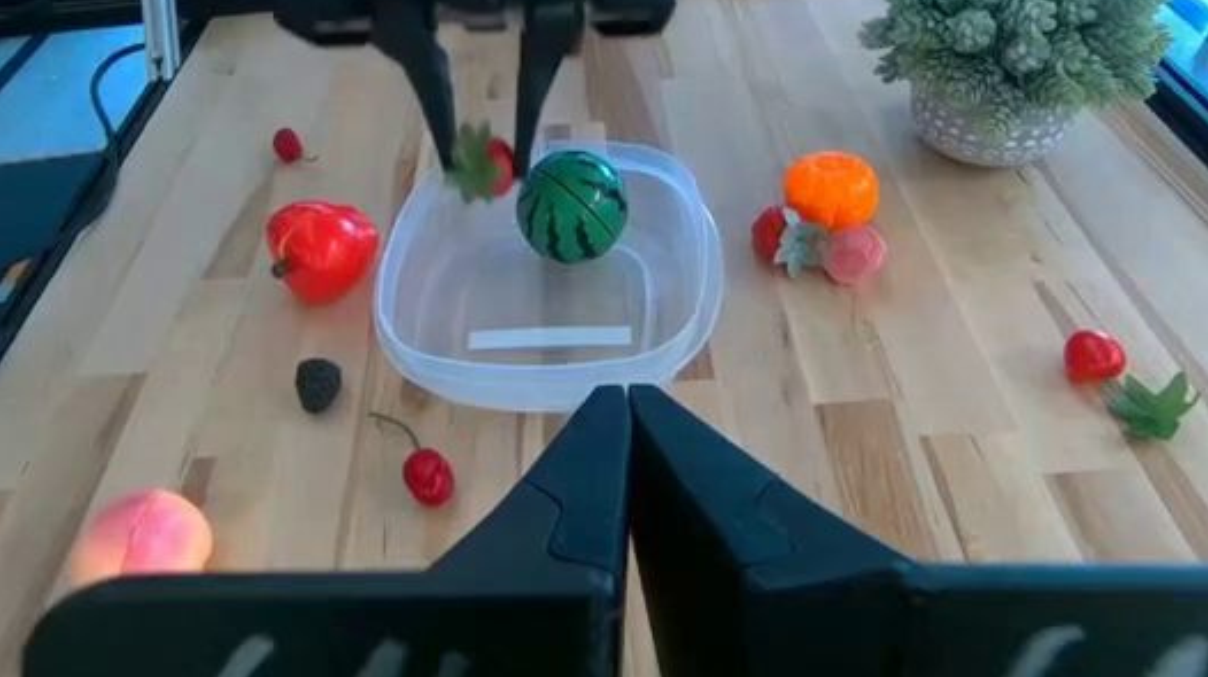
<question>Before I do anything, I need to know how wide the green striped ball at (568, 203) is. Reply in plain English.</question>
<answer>A gripper closing on the green striped ball at (568, 203) needs an opening of about 2.3 in.</answer>
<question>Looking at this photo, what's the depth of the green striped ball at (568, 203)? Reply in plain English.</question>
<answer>The camera sees the green striped ball at (568, 203) at a depth of 15.2 in.</answer>
